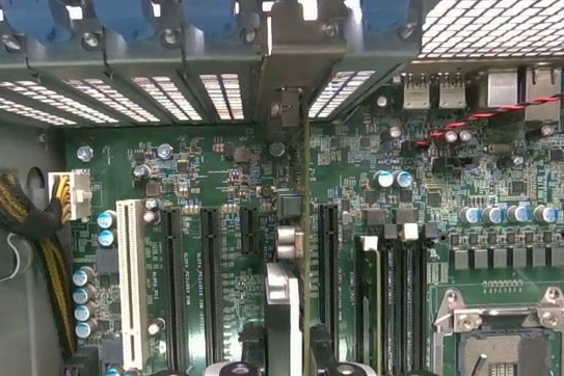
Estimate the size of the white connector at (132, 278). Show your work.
True span ≈ 8.5 cm
Edge pixels: (129, 201), (136, 368)
Apparent span = √((136 - 129)² + (368 - 201)²) = 167 px
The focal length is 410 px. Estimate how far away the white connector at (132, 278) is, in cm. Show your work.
Distance from the camera = focal length × true span / apparent span = 410 × 8.5 / 167 = 20.9 cm
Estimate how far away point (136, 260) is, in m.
0.206
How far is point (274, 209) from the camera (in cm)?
21.7
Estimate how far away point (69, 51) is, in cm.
10.5
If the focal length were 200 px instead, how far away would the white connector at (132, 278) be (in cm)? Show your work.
Distance from the camera = focal length × true span / apparent span = 200 × 8.5 / 167 = 10.2 cm
